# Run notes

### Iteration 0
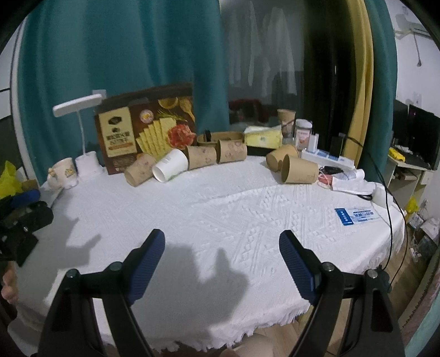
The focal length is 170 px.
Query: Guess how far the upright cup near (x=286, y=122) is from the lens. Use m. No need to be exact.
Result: 0.62
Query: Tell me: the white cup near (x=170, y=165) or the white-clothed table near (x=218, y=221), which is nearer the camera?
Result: white-clothed table
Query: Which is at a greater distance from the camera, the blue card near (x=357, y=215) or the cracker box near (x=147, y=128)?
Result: cracker box

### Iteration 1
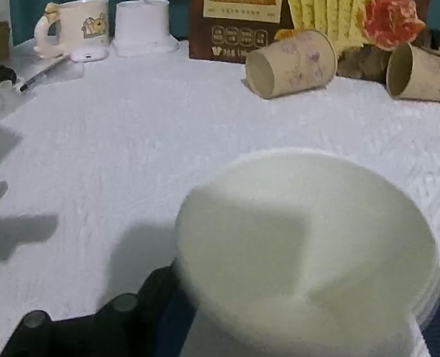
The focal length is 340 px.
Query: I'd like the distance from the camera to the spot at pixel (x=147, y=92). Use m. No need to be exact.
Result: 0.40
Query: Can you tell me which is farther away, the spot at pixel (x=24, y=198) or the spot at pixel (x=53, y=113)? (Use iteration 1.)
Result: spot at pixel (x=53, y=113)
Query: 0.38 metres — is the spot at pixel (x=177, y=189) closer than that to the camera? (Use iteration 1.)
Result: Yes
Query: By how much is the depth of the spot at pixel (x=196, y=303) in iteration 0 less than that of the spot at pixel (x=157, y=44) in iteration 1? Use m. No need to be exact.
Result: 0.35
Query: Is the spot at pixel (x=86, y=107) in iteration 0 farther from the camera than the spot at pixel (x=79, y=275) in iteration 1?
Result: Yes
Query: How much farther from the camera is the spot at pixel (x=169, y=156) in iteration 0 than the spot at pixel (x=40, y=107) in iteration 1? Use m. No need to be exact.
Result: 0.12
